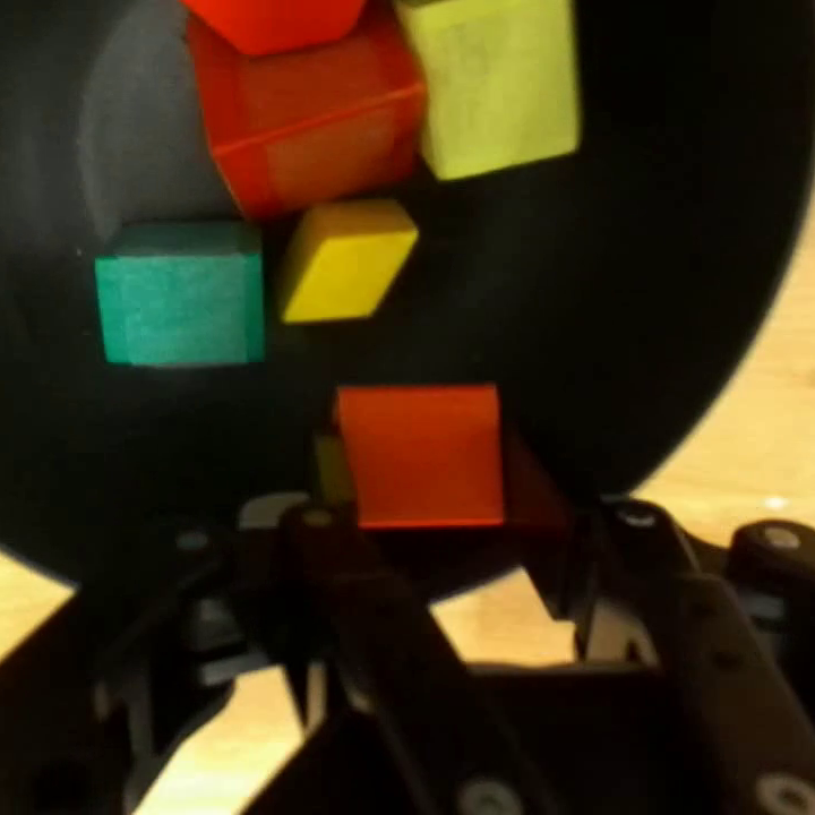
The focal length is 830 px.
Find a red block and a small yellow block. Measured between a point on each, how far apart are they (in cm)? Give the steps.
Red block: at (423, 459), depth ≈ 16.1 cm
Small yellow block: at (350, 262), depth ≈ 17.2 cm
Difference in the image plane ≈ 4.2 cm
Depth difference = 17.2 - 16.1 = 1.1 cm
Distance = √(difference in the image plane² + depth difference²) = √(4.2² + 1.1²) = 4.3 cm
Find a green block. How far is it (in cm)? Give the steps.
Position in the image: (180, 306)
Edges: (96, 297), (263, 291)
Size in pixels = √((263 - 96)² + (297 - 291)²) = 167 px
Physical size ≈ 3.3 cm
Distance from the camera = focal length × physical size / size in pixels = 830 × 3.3 / 167 = 16.4 cm
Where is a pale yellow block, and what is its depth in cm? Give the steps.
Position in the image: (504, 92)
Edges: (427, 92), (576, 74)
Size in pixels = √((576 - 427)² + (92 - 74)²) = 150 px
Physical size ≈ 2.6 cm
Distance from the camera = focal length × physical size / size in pixels = 830 × 2.6 / 150 = 14.4 cm
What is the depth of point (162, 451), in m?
0.188
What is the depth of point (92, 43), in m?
0.177
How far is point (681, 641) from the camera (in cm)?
9.2
